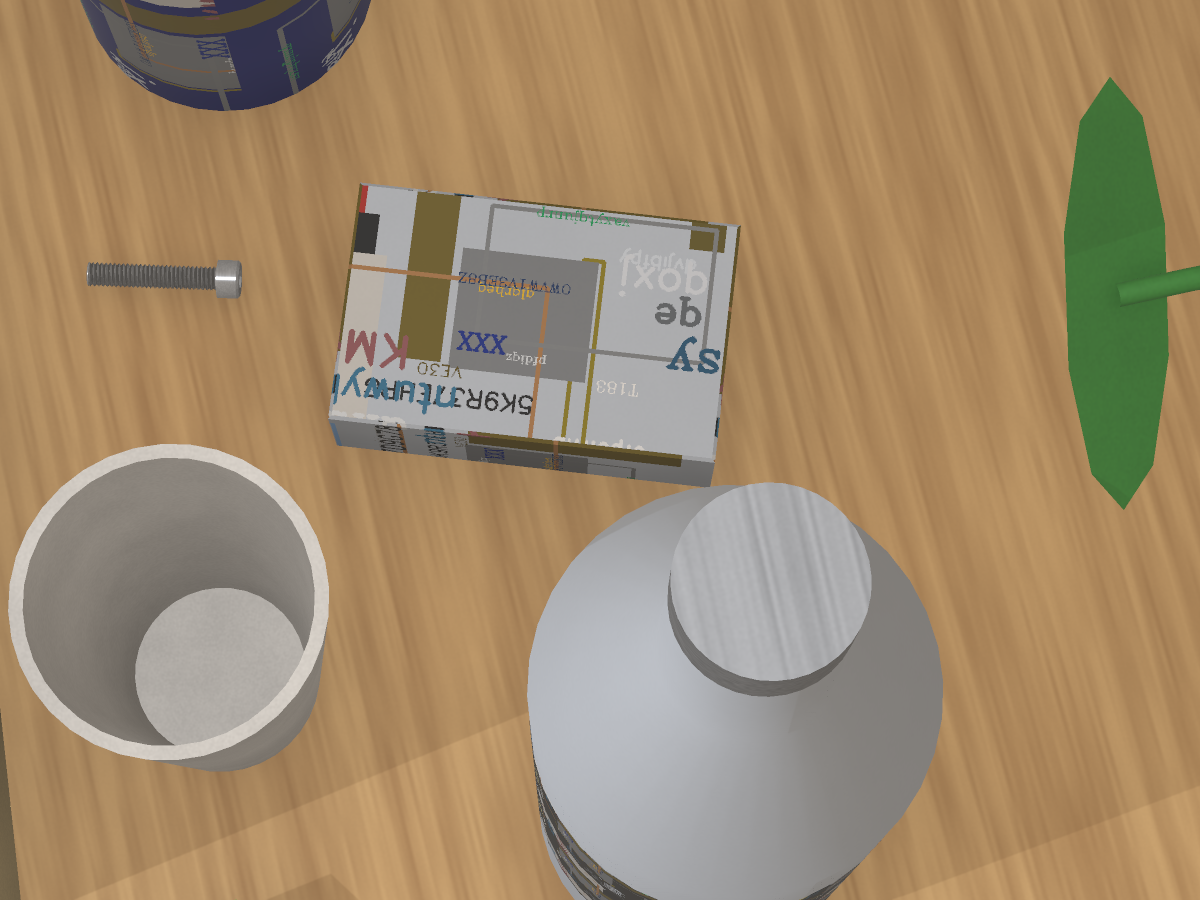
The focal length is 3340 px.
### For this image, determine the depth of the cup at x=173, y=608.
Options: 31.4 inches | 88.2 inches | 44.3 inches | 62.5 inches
31.4 inches

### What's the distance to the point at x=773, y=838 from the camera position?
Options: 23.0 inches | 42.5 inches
23.0 inches

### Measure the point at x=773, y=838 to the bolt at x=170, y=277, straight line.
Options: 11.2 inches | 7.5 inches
11.2 inches

